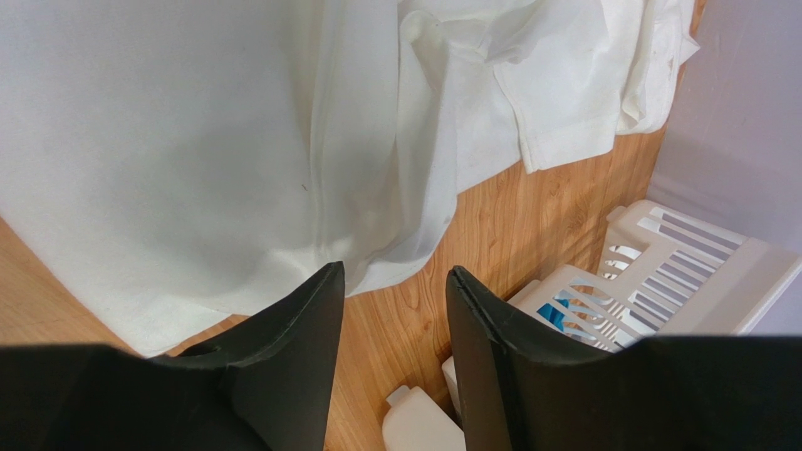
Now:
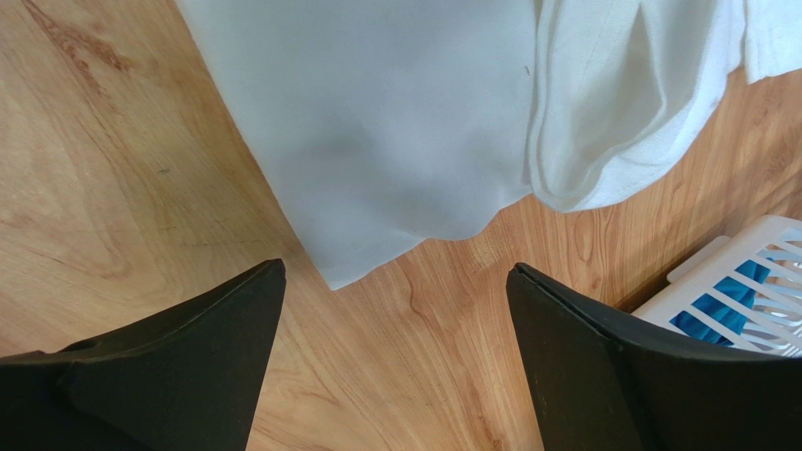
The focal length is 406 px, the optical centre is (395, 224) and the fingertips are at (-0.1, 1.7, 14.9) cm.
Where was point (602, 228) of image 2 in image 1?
[426, 281]
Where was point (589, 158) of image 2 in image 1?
[360, 257]
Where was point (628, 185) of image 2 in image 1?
[396, 275]
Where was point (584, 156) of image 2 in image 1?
[357, 253]
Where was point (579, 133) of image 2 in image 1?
[353, 235]
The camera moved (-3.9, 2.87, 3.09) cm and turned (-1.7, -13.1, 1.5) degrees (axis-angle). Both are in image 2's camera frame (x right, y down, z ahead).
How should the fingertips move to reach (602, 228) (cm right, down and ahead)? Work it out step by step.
Same point in image 1: (426, 281)
Lens distortion: small
Corrected for the turn = (426, 281) rotated by (1.7, 13.1, -1.5) degrees = (524, 269)
Parallax in x = 524 - 602 = -78 px
Pixels from centre = 524 - 395 = 129 px
Depth = (focal length * move right - pixels from centre * move ahead) / parallax = (406 * (-3.9) - 129 * 3.09) / (-78) = (-1583.4 - 398.61) / (-78) = -1982.01 / (-78) = 25.4 cm
Right of the camera ≈ 13.1 cm
Down from the camera ≈ 0.3 cm
Offset = (right, down, depth) - fingertips = (13.1, 0.3, 25.4) - (-0.1, 1.7, 14.9) = (13.2, -1.4, 10.5) cm
Between the fingers? no
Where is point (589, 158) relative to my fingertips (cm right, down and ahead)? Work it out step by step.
Same point in image 1: (360, 257)
Lens distortion: small
Corrected for the turn = (360, 257) rotated by (1.7, 13.1, -1.5) degrees = (454, 245)
Parallax in x = 454 - 589 = -135 px
Pixels from centre = 454 - 395 = 59 px
Depth = (focal length * move right - pixels from centre * move ahead) / parallax = (406 * (-3.9) - 59 * 3.09) / (-135) = (-1583.4 - 182.31) / (-135) = -1765.71 / (-135) = 13.1 cm
Right of the camera = (x - centre x) * depth / focal length = (589 - 395) * 13.1 / 406 = 6.3 cm
Down from the camera = (y - centre y) * depth / focal length = (158 - 224) * 13.1 / 406 = -2.1 cm
Offset = (right, down, depth) - fingertips = (6.3, -2.1, 13.1) - (-0.1, 1.7, 14.9) = (6.4, -3.8, -1.8) cm
Between the fingers? no
